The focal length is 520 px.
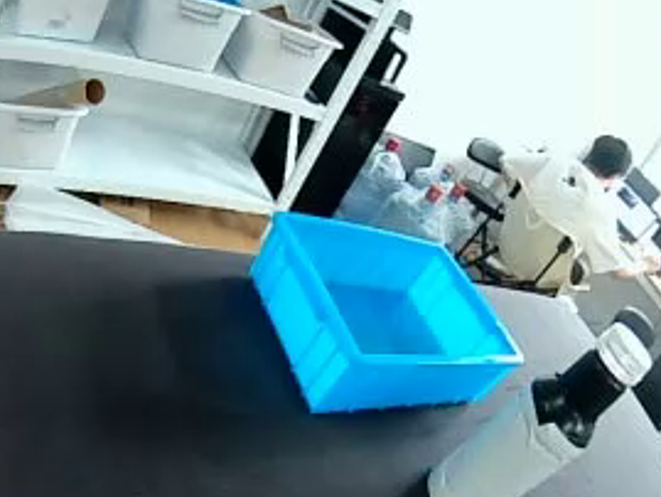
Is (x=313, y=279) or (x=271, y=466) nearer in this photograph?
(x=271, y=466)

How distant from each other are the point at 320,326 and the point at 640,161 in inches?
132.30

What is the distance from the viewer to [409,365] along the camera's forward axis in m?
0.384

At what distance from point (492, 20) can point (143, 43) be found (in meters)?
1.672

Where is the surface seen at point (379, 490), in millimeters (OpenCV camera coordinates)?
(42, 178, 357)

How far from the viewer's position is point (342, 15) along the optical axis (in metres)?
1.792

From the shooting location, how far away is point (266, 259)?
44.7 cm

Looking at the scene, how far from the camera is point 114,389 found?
307 millimetres

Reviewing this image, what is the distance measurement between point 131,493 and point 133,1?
4.837 ft

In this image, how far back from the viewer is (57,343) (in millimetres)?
311

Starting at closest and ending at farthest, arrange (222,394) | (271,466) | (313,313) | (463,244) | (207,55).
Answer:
(271,466) < (222,394) < (313,313) < (207,55) < (463,244)

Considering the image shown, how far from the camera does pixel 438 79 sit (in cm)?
235.4

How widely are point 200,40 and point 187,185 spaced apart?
53.8cm

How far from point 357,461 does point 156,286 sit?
0.214 meters

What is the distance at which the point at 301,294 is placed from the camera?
40.7cm

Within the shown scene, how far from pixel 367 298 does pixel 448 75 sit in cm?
208.2

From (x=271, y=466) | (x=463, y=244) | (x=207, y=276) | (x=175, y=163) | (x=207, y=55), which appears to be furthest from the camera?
(x=463, y=244)

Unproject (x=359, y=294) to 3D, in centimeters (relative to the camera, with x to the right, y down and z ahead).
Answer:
(3.2, 4.8, 55.1)

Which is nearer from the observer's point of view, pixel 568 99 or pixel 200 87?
pixel 200 87

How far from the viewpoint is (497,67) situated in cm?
240.5

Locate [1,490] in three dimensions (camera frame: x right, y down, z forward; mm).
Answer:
(-175, 125, 213)

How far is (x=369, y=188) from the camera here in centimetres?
215.0

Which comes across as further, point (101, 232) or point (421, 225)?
point (421, 225)
